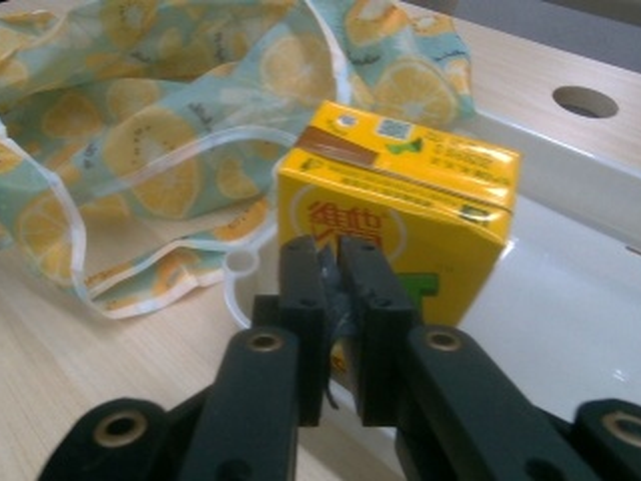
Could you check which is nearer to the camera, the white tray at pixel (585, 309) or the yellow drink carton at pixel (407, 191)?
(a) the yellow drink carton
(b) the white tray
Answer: (a) the yellow drink carton
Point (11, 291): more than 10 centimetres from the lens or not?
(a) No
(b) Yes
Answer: (b) Yes
